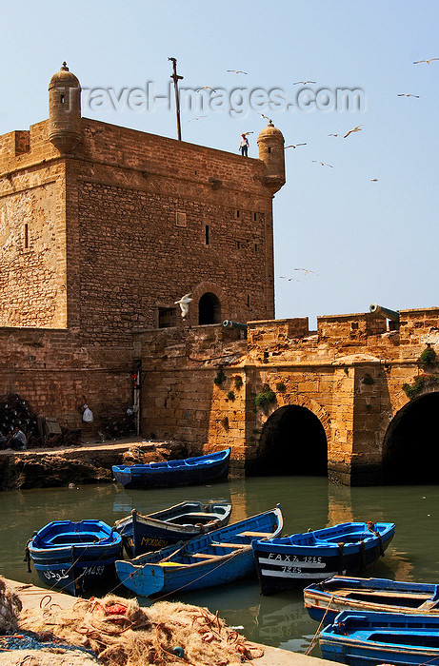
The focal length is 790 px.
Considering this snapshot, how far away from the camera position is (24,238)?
24.4 metres

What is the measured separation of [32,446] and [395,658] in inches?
576

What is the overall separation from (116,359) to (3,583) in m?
16.8

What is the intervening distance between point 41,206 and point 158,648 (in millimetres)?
18648

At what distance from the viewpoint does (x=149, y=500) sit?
58.3ft

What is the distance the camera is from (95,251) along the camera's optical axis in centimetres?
2345

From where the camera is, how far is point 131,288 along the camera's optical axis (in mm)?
24469

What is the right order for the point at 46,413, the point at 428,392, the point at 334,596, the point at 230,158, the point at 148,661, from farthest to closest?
1. the point at 230,158
2. the point at 46,413
3. the point at 428,392
4. the point at 334,596
5. the point at 148,661

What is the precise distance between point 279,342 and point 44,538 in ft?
31.0

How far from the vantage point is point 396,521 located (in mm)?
14688

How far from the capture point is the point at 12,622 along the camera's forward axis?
683cm

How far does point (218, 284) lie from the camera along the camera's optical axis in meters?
27.4

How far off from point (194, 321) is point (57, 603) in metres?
17.8

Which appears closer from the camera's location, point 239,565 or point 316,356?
point 239,565

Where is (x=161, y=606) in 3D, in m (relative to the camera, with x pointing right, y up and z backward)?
(-0.62, -2.93, -8.45)

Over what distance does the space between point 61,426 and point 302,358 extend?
721 centimetres

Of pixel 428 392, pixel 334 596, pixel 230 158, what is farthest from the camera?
pixel 230 158

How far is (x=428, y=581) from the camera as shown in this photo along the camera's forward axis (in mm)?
10867

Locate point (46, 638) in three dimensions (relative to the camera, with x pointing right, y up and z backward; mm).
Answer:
(-1477, -2610, -6730)

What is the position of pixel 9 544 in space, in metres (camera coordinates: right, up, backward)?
(-3.68, -3.70, -13.79)

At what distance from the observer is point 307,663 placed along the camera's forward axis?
23.1ft

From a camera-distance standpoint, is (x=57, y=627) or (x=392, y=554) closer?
(x=57, y=627)

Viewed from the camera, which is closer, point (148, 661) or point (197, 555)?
point (148, 661)
